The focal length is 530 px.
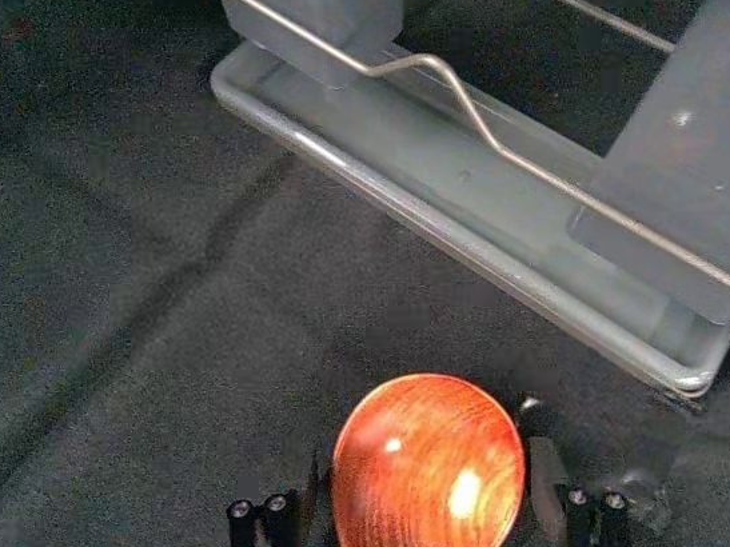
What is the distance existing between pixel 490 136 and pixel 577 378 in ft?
0.35

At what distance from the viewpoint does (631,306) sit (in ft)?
0.63

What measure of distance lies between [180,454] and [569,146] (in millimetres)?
195

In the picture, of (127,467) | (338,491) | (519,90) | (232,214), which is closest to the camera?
(338,491)

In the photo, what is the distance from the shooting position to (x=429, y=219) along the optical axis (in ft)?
0.67

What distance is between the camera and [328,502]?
0.19m

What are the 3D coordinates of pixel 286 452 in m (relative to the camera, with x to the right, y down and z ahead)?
(-0.029, 0.066, 0.195)

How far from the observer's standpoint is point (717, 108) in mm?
102

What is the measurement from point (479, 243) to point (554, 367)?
5.5cm

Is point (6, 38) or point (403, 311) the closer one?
point (403, 311)

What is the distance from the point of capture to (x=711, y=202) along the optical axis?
12.2 centimetres

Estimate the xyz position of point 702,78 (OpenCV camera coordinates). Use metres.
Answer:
(0.066, -0.039, 0.099)

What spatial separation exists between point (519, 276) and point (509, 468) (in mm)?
69

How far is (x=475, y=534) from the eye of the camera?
0.17 m

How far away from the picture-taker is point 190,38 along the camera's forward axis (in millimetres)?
263

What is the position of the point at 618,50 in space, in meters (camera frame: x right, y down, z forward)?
(0.127, -0.112, 0.255)

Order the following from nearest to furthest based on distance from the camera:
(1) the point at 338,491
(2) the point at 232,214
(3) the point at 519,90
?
(1) the point at 338,491 < (2) the point at 232,214 < (3) the point at 519,90

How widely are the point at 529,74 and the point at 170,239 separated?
0.18 meters

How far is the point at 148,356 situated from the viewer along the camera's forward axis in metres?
0.21

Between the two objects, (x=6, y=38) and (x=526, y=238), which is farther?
(x=6, y=38)

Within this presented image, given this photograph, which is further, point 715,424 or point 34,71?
point 34,71

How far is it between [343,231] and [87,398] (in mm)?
118

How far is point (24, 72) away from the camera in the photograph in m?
0.26
